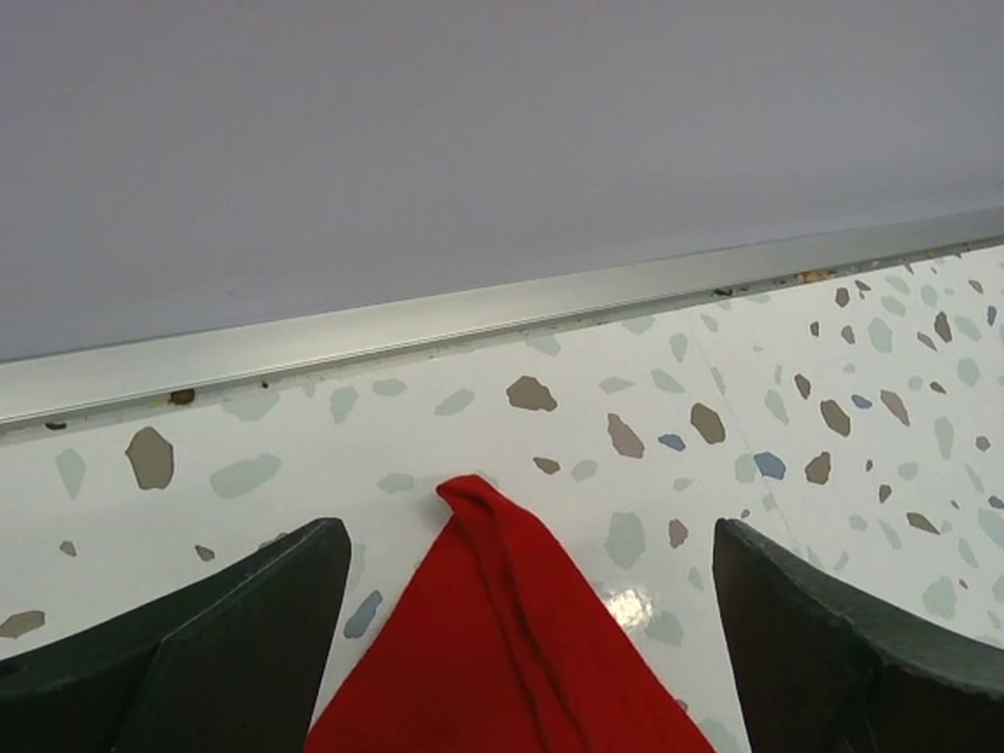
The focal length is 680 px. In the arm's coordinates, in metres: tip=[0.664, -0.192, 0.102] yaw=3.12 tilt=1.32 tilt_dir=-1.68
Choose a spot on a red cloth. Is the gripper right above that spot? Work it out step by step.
Red cloth: at (502, 705)
Where the gripper would land: (458, 603)
Gap right in the picture ≈ 0.017 m
Gap up in the picture ≈ -0.031 m
Picture right, in the arm's axes = (cos(yaw), sin(yaw)) = (cos(3.12), sin(3.12)) = (-1.000, 0.022)
Picture up, in the arm's axes = (-sin(yaw), cos(yaw)) = (-0.022, -1.000)
Move = gap right · picture right + gap up · picture up = 0.017 · (-1.000, 0.022) + (-0.031) · (-0.022, -1.000) = (-0.016, 0.031) m
Goal = tip + move = (0.664, -0.192) + (-0.016, 0.031) = (0.648, -0.161) m
Distance to move = √((-0.016)² + 0.031²) = 0.035 m
Lined up (within 0.02 m)? 0.035 ≥ 0.02, so no
